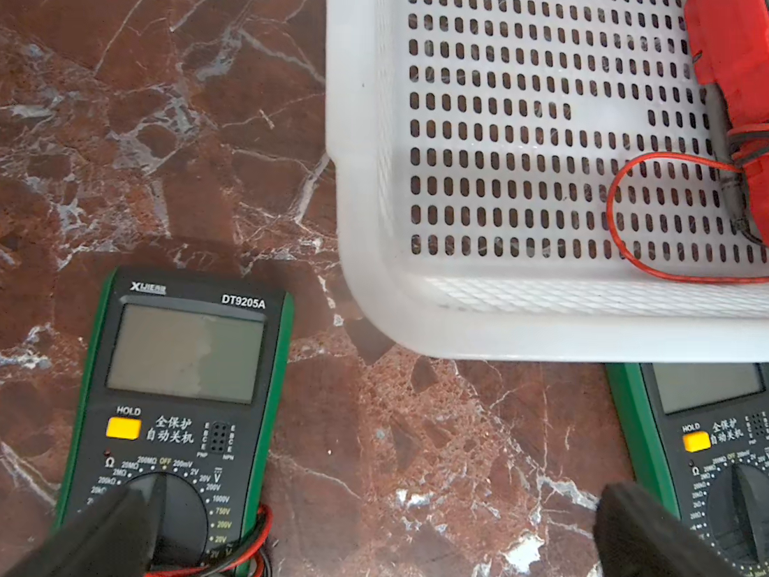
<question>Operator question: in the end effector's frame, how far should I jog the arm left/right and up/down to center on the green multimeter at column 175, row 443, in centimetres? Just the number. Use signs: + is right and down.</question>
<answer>(-8.3, 7.4)</answer>
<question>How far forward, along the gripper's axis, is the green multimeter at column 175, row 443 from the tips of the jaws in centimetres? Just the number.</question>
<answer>8.1</answer>
